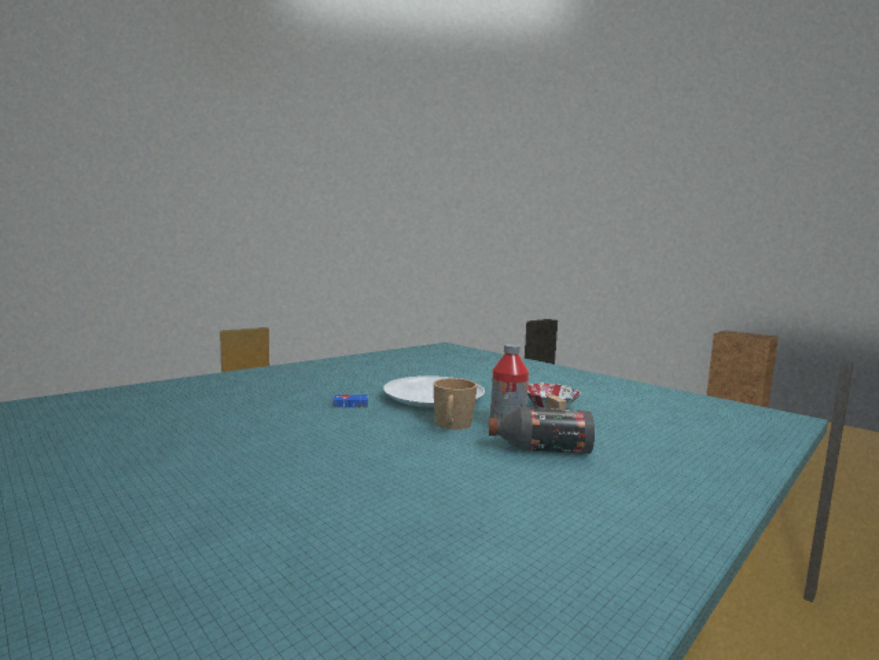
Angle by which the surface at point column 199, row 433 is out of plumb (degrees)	90
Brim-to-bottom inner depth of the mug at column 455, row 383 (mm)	74
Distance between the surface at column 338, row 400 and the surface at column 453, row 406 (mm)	259
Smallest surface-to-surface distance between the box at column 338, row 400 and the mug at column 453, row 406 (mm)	155
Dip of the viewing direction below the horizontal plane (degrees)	8
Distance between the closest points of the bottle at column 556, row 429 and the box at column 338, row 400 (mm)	289
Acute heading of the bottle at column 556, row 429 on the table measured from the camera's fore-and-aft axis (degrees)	87
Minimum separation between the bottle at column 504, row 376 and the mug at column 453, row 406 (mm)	27
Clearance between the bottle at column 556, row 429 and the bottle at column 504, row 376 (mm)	41
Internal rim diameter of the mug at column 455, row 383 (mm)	76
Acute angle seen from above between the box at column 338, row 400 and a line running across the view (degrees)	6
